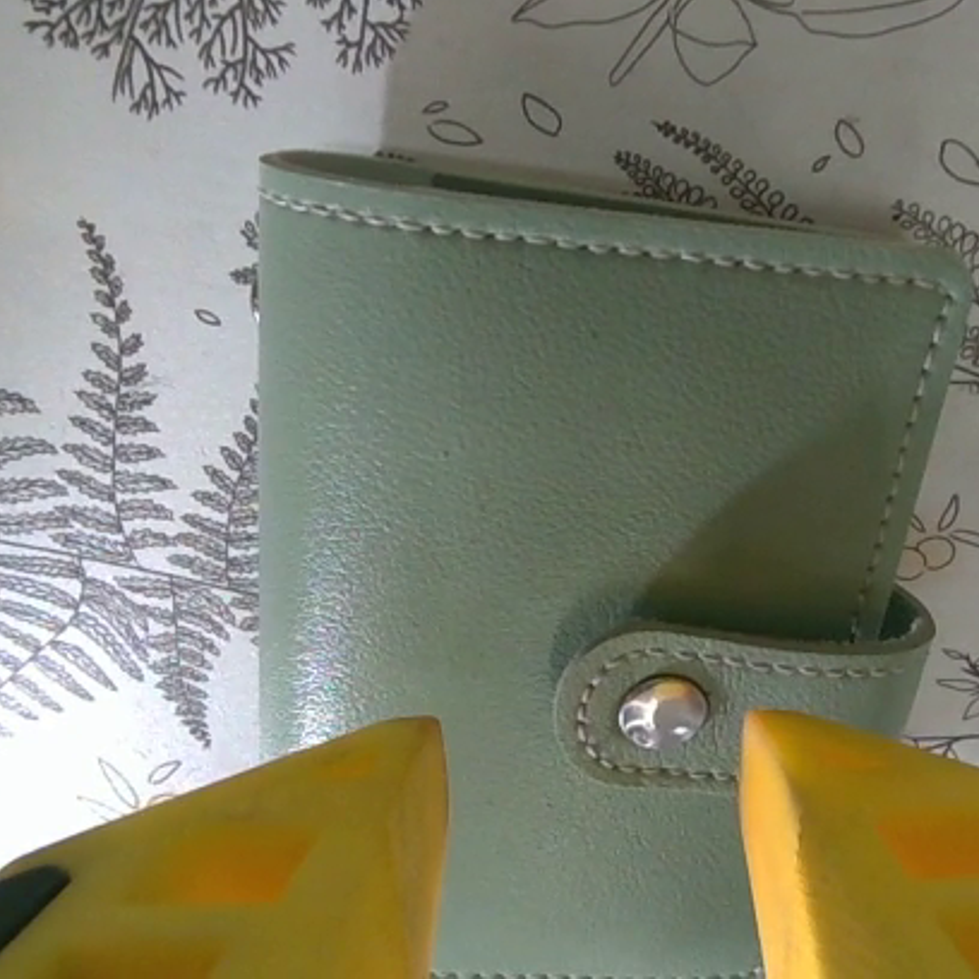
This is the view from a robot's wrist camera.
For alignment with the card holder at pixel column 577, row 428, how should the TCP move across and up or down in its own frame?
left by 0.1in; up by 1.1in
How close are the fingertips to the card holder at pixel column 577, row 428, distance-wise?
1.3in
